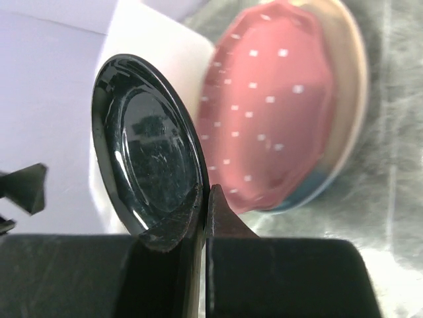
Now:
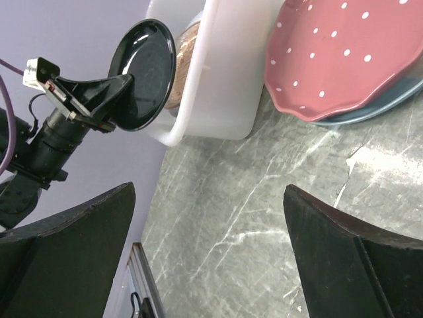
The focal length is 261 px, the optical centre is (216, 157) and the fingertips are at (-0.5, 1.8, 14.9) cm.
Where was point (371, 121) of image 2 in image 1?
[296, 211]
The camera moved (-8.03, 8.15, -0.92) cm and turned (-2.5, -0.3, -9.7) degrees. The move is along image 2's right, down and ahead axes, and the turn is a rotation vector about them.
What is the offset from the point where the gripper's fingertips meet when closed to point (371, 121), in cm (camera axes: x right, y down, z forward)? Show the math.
Match in image 1: (296, 211)
Lens distortion: small
Corrected for the turn = (296, 211) rotated by (2.5, 0.3, 9.7) degrees = (288, 212)
Parallax in y = 212 − 121 = 91 px
Pixels from centre = 212 − 157 = 55 px
Depth = (focal length × move down − pixels from centre × move ahead) / parallax = (261 × 8.15 − 55 × (-0.92)) / 91 = (2127.15 − (-50.6)) / 91 = 2177.75 / 91 = 23.9 cm
Right of the camera ≈ 14.4 cm
Down from the camera ≈ -3.3 cm
Offset = (right, down, depth) − fingertips = (14.4, -3.3, 23.9) − (-0.5, 1.8, 14.9) = (14.9, -5.1, 9.0) cm
Is that point where the fingertips would close? no
